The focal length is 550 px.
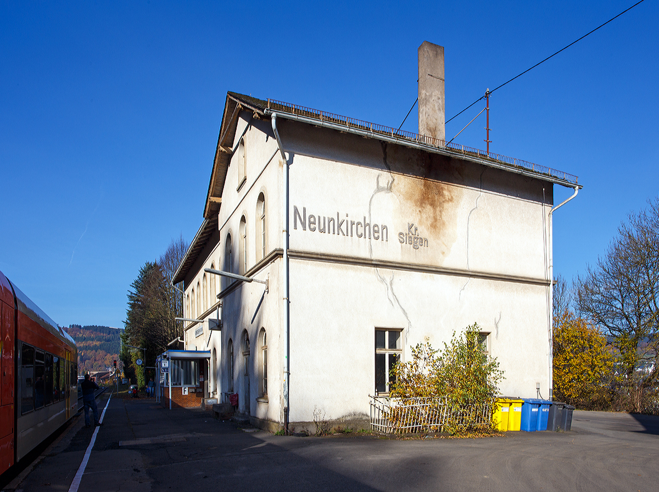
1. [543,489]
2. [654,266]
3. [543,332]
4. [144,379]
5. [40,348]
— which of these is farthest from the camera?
[144,379]

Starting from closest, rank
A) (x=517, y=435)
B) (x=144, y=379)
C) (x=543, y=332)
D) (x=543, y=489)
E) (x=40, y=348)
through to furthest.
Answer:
(x=543, y=489)
(x=40, y=348)
(x=517, y=435)
(x=543, y=332)
(x=144, y=379)

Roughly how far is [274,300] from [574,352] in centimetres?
1572

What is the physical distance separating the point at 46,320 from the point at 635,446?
14.0 meters

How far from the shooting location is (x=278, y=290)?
14070mm

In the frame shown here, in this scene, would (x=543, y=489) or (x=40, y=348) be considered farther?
(x=40, y=348)

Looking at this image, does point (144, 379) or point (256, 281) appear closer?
point (256, 281)

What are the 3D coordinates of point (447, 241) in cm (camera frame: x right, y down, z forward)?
(362, -14, 1698)

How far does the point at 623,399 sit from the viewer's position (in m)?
23.5

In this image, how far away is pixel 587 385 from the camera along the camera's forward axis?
2358 centimetres

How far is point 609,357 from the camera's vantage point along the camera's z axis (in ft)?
77.9

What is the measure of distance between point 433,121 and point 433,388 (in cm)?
932

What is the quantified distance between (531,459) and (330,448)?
3.87 metres

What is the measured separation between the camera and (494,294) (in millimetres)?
17719

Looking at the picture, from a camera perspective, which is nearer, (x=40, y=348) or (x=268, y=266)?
(x=40, y=348)

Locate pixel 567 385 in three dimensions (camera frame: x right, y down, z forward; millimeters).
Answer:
(10191, 5973, 23688)

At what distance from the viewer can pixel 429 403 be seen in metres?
13.9

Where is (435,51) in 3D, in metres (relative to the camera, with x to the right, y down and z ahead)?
(3.76, -6.91, 19.64)

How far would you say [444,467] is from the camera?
30.6 feet

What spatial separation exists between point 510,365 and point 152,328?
1555 inches

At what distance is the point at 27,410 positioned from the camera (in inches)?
383

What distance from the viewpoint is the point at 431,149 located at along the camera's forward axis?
1611 cm

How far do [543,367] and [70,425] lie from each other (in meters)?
16.1
